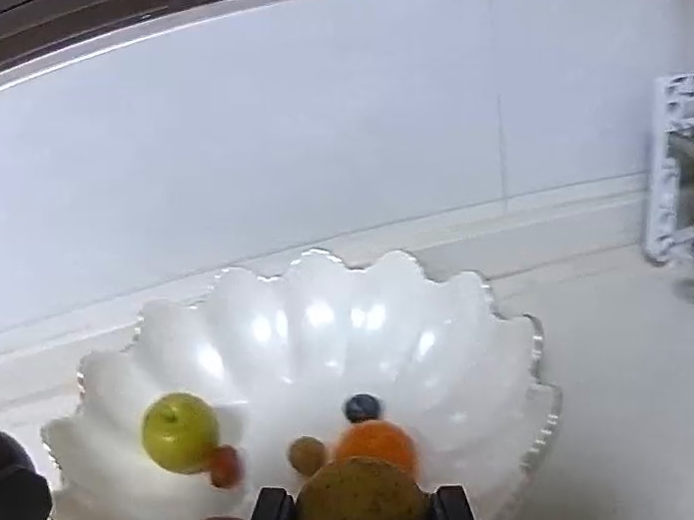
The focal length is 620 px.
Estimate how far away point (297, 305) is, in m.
0.431
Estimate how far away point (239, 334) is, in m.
0.426
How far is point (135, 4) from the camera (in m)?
0.425
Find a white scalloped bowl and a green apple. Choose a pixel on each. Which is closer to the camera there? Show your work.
White scalloped bowl: pixel (276, 352), depth ~ 42.7 cm
Green apple: pixel (181, 425), depth ~ 34.2 cm
Depths: 34.2 < 42.7
Answer: green apple
